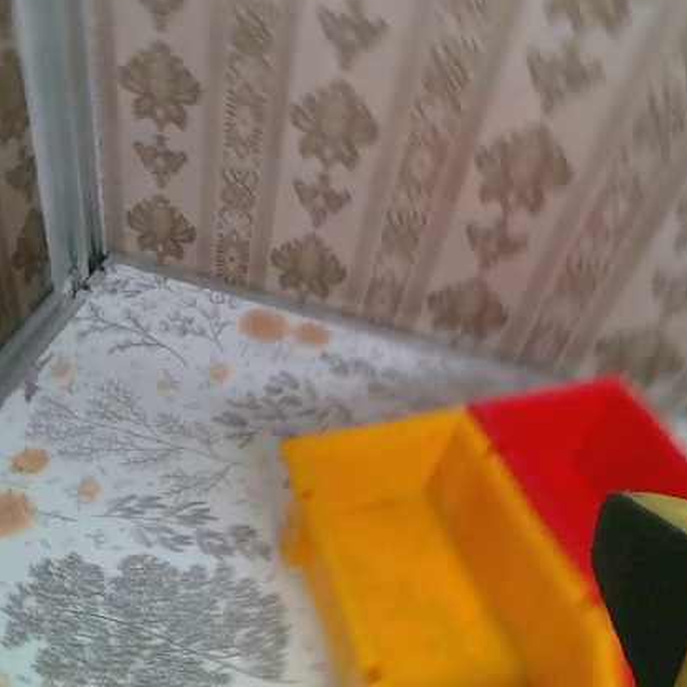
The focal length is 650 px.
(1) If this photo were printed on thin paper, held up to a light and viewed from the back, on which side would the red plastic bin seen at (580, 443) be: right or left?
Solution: left
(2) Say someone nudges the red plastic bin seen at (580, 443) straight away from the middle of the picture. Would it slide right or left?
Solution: right
